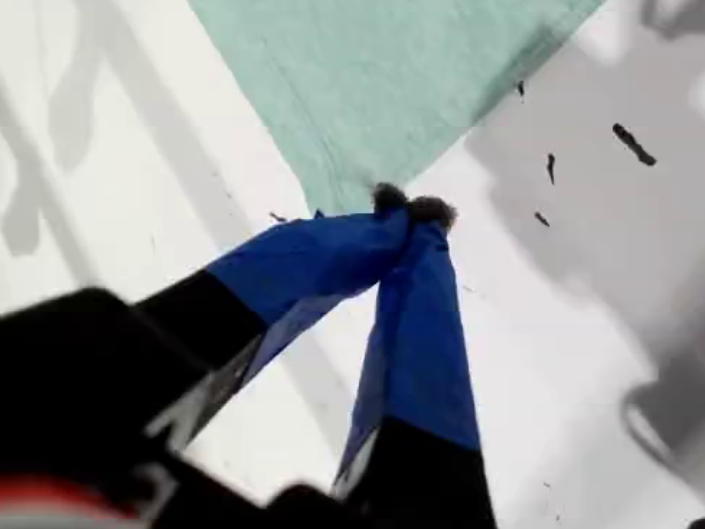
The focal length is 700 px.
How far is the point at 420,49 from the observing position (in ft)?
0.787

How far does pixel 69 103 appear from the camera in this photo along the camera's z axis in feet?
1.287

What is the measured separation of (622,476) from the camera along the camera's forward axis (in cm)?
23.4

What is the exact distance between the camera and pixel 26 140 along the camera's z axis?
43.4 cm

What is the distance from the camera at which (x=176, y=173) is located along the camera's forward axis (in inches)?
13.69

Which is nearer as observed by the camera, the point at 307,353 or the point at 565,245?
the point at 565,245

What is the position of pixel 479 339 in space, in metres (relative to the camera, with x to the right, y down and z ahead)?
(0.046, 0.027, 0.256)

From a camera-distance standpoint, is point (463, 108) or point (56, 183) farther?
point (56, 183)

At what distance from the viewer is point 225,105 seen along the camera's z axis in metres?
0.313

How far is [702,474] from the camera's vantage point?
0.707 ft

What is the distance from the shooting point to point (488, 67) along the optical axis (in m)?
0.225

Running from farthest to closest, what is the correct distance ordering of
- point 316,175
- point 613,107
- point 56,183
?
point 56,183 > point 316,175 > point 613,107

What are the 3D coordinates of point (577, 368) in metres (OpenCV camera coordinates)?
(0.075, 0.035, 0.234)

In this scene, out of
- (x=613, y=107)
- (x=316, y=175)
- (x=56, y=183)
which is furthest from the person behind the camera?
(x=56, y=183)

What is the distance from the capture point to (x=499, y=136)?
0.752ft

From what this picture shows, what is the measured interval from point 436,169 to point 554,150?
46 mm

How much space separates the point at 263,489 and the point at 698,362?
241 millimetres

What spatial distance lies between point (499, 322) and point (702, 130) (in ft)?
0.307

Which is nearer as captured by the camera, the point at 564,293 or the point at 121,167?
the point at 564,293

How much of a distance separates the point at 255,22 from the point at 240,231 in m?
0.093

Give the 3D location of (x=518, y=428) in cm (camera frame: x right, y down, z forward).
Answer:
(6.1, 6.0, 25.6)

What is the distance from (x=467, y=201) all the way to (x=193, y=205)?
0.155m

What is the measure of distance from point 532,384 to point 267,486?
0.588 feet
